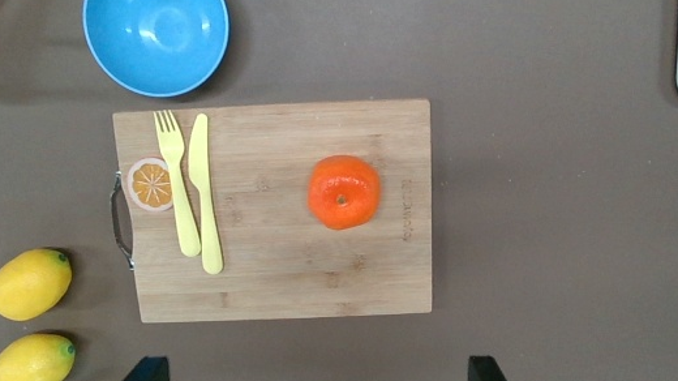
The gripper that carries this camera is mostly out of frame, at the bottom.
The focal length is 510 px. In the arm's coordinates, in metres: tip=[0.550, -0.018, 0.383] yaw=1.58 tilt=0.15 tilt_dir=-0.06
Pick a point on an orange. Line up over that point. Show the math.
Orange: at (343, 187)
Where the gripper would land: (345, 157)
Offset right in the image ≈ -0.001 m
Offset up in the image ≈ -0.022 m
Image right, in the arm's axes = (cos(yaw), sin(yaw)) = (cos(1.58), sin(1.58)) = (-0.009, 1.000)
Image up, in the arm's axes = (-sin(yaw), cos(yaw)) = (-1.000, -0.009)
Move = offset right * image right + offset up * image up = -0.001 * (-0.009, 1.000) + (-0.022) * (-1.000, -0.009) = (0.022, -0.001) m
Target = tip + move = (0.550, -0.018) + (0.022, -0.001) = (0.572, -0.019) m
Length of the move = sqrt(0.022^2 + (-0.001)^2) = 0.022 m
Lined up before moving (within 0.02 m)? 0.022 >= 0.02, so no
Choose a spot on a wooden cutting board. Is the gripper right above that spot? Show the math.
Wooden cutting board: at (291, 268)
Where the gripper would land: (345, 157)
Offset right in the image ≈ -0.062 m
Offset up in the image ≈ -0.127 m
Image right, in the arm's axes = (cos(yaw), sin(yaw)) = (cos(1.58), sin(1.58)) = (-0.009, 1.000)
Image up, in the arm's axes = (-sin(yaw), cos(yaw)) = (-1.000, -0.009)
Move = offset right * image right + offset up * image up = -0.062 * (-0.009, 1.000) + (-0.127) * (-1.000, -0.009) = (0.128, -0.061) m
Target = tip + move = (0.550, -0.018) + (0.128, -0.061) = (0.678, -0.079) m
Length of the move = sqrt(0.128^2 + (-0.061)^2) = 0.142 m
Lined up (within 0.02 m)? 0.142 >= 0.02, so no
